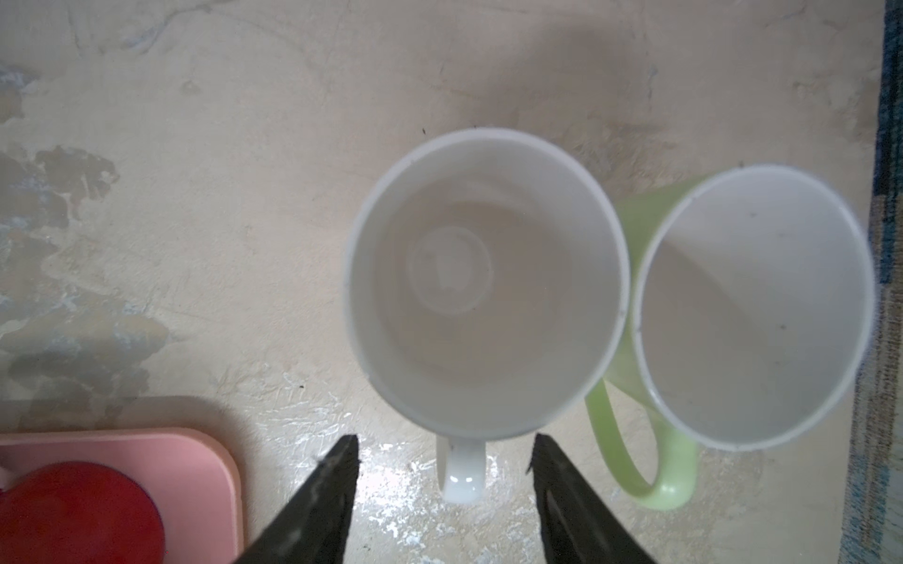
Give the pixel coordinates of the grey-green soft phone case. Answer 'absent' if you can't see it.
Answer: absent
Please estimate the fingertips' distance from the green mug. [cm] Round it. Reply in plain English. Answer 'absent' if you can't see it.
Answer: Right now, the green mug is 13 cm from the gripper tips.
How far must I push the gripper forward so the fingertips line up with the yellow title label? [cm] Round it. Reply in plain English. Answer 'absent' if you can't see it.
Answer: absent
